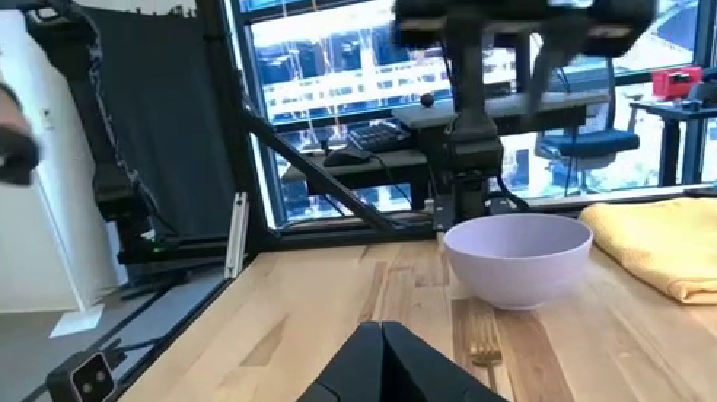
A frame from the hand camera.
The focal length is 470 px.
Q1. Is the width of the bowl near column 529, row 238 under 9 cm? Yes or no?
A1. no

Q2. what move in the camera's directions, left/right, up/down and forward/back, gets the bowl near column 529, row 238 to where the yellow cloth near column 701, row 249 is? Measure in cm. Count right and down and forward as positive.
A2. (19.7, 1.4, -1.2)

